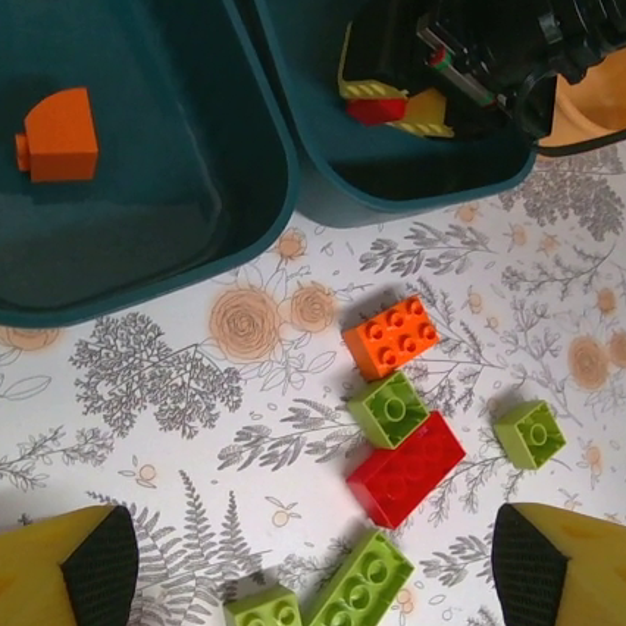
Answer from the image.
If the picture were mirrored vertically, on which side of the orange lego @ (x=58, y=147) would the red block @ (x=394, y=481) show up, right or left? right
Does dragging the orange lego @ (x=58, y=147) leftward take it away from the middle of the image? yes
